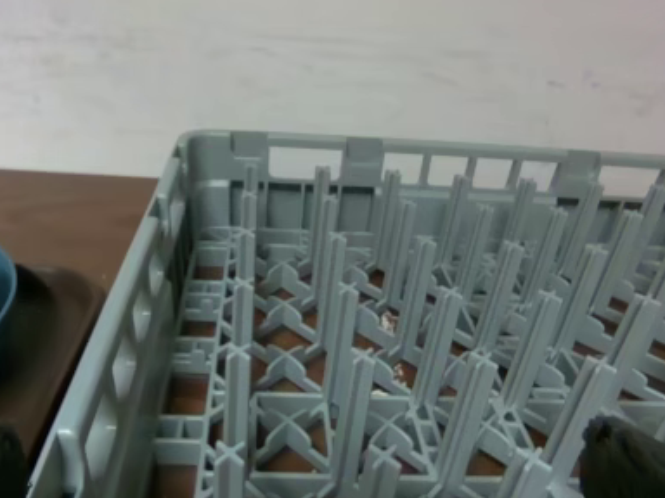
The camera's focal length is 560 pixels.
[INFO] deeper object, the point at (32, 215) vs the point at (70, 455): the point at (32, 215)
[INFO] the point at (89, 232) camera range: 19.2in
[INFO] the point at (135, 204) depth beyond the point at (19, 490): 17.9in
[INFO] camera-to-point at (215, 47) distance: 21.4in
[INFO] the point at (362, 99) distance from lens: 22.7in
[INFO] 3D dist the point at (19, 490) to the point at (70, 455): 1.7in
